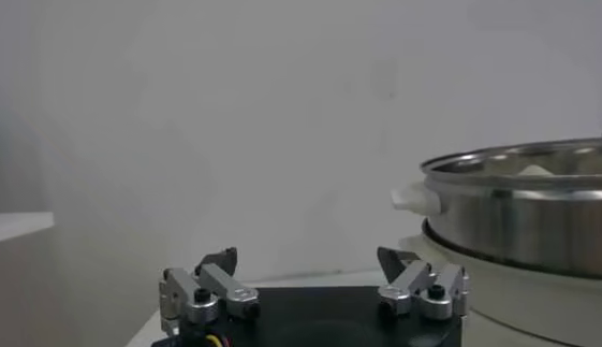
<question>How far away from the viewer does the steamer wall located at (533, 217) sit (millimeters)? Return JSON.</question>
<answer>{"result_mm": 256}</answer>
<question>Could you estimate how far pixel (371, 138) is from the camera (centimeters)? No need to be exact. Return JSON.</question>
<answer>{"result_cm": 65}</answer>
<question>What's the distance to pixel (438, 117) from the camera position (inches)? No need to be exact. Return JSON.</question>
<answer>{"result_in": 25}</answer>
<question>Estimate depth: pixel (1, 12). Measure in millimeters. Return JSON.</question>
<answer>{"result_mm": 650}</answer>
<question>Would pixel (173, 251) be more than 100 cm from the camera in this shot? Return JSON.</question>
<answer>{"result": false}</answer>
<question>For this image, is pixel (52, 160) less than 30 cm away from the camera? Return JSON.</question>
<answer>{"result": false}</answer>
